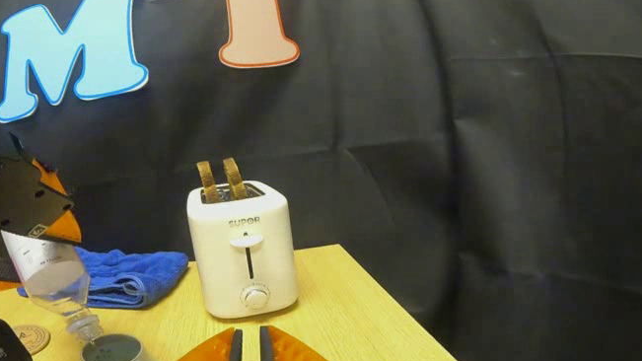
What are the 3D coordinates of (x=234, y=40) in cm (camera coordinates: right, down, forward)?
(-15.0, -30.4, 52.8)

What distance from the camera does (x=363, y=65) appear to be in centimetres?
59.2

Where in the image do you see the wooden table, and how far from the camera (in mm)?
(385, 343), 282 mm

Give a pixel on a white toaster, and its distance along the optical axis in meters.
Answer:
(244,250), 0.336 meters

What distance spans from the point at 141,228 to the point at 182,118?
24.7 centimetres

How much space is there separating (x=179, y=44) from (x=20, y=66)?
13.74 inches

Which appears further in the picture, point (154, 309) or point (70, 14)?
point (70, 14)

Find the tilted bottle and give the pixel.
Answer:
(53, 275)

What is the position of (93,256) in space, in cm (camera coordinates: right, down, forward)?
(-42.1, 16.5, 46.0)

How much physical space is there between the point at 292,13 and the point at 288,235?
50.3 cm

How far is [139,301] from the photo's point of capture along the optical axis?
355 mm

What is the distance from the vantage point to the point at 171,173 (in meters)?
0.518

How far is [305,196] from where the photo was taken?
611mm

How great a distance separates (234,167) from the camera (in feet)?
1.371

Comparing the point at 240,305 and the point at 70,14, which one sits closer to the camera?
the point at 240,305

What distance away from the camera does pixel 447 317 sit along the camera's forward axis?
0.531 m

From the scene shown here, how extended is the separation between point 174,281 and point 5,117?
20.07 inches

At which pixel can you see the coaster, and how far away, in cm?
[34,338], 21.7 cm

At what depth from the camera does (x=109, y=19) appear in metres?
0.428

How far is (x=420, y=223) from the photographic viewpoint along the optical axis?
576 mm

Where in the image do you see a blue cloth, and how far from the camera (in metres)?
[132,276], 0.365 metres
